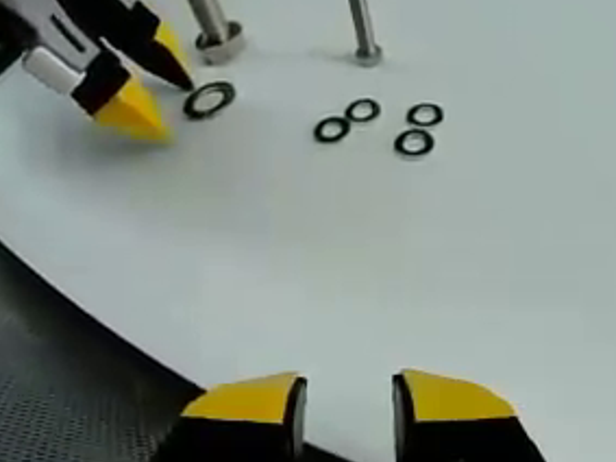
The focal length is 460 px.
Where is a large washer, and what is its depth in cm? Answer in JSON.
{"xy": [210, 99], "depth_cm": 28.8}
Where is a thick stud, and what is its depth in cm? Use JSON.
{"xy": [207, 7], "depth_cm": 29.1}
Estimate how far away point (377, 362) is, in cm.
15.6
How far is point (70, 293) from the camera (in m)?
0.207
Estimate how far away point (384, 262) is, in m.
0.184
